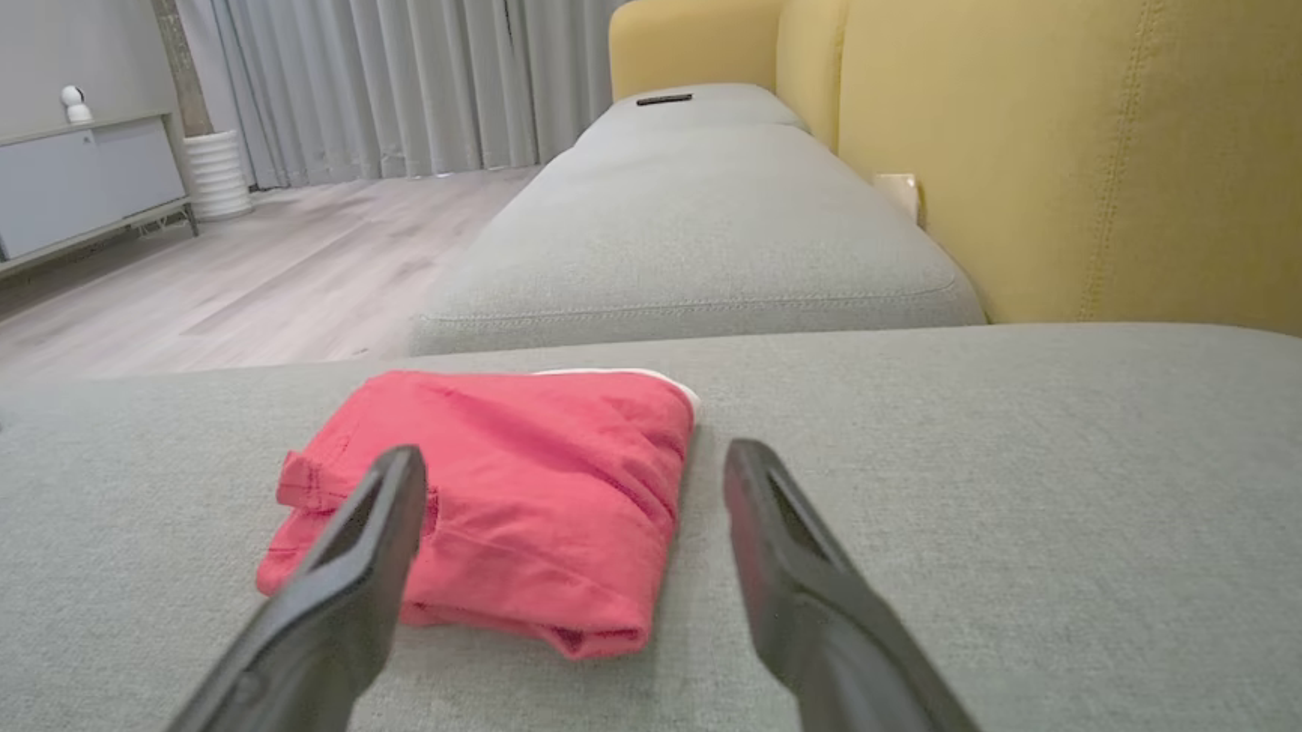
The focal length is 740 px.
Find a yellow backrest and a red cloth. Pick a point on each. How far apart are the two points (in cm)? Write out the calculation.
Yellow backrest: pixel (1188, 51), depth ~ 47.9 cm
Red cloth: pixel (554, 447), depth ~ 28.1 cm
Offset in the image plane ~ 49.3 cm
Depth offset = 47.9 - 28.1 = 19.8 cm
Total distance = sqrt(offset in the image plane**2 + depth offset**2) = sqrt(49.3**2 + 19.8**2) = 53.1 cm
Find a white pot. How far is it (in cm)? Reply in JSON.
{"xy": [220, 187], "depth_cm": 336.1}
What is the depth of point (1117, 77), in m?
0.513
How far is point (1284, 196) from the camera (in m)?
0.494
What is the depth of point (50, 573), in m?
0.317
